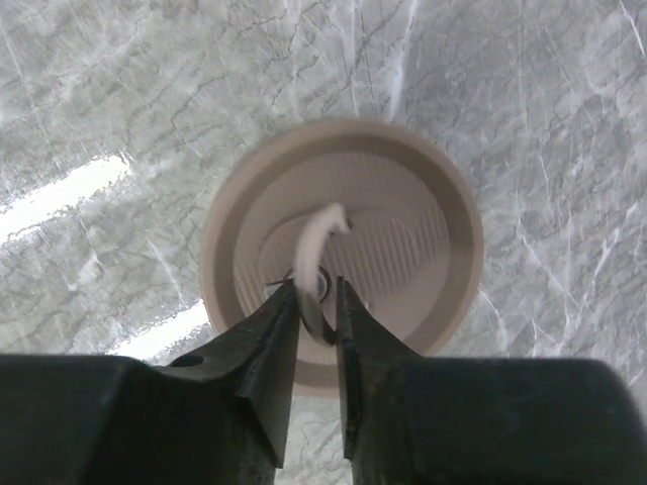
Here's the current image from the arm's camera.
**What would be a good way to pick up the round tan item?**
Grip its raised curved handle and lift straight up.

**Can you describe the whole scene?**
A dark two-fingered gripper is reaching down over a round tan item with a raised rim, fine ridges inside and a curved piece rising from the middle. It rests on a glossy grey surface with a marble-like pattern of veins and cracks.

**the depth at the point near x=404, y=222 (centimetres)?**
18 cm.

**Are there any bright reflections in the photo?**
Yes, there are bright streaks of glare on the left side of the shiny surface.

